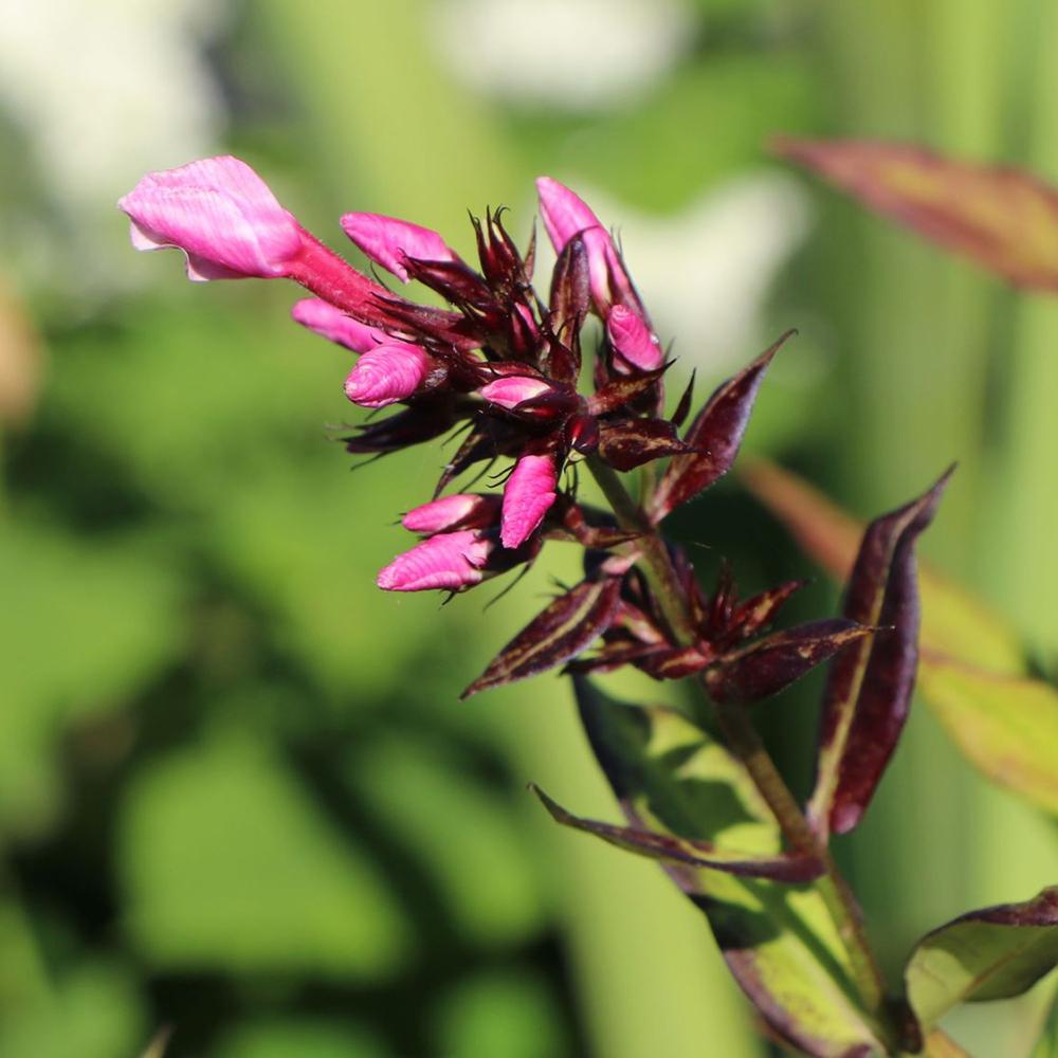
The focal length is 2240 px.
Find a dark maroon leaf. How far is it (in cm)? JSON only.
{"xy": [873, 668], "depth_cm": 26.9}
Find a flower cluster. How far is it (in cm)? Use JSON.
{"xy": [445, 348], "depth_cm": 23.9}
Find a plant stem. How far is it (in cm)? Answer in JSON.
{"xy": [752, 752], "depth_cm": 24.9}
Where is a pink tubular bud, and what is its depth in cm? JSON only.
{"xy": [215, 219], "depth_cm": 24.2}
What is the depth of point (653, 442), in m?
0.235
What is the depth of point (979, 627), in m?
0.320
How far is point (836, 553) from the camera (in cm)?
34.3
